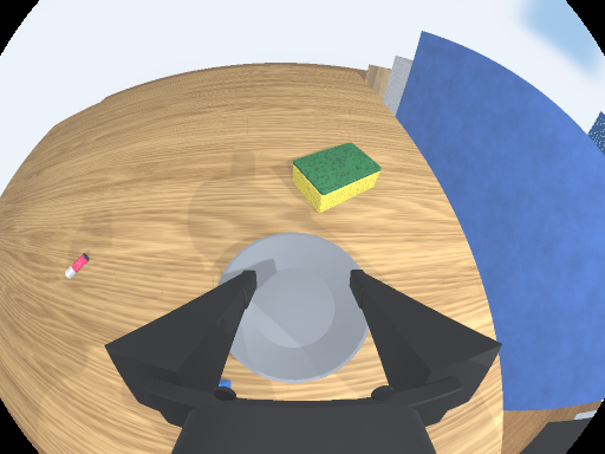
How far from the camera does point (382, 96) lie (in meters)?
1.450

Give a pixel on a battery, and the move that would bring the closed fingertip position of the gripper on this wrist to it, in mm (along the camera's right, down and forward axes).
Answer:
(77,265), offset (-324, 20, 44)

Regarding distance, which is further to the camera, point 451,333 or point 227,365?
point 227,365

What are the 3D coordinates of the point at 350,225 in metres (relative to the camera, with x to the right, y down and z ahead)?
(0.060, -0.002, 0.267)

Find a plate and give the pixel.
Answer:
(297, 309)

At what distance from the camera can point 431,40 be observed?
479mm

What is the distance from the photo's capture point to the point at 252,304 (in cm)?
20.1

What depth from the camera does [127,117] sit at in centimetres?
44.1

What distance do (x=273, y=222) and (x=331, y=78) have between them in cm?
60.7

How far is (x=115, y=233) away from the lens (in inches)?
9.21

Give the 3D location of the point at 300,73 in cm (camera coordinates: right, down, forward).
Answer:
(-0.6, -52.1, 60.9)

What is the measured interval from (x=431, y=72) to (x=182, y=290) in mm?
935

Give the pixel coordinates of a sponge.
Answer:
(334, 175)

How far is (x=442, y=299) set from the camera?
215 mm

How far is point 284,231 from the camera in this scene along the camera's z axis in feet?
0.841

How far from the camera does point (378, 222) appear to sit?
0.894 feet

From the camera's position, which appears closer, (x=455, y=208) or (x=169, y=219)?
(x=169, y=219)

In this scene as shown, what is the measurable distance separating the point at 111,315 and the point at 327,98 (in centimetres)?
61.3

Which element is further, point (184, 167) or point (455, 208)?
point (455, 208)

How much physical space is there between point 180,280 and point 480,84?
0.783 m
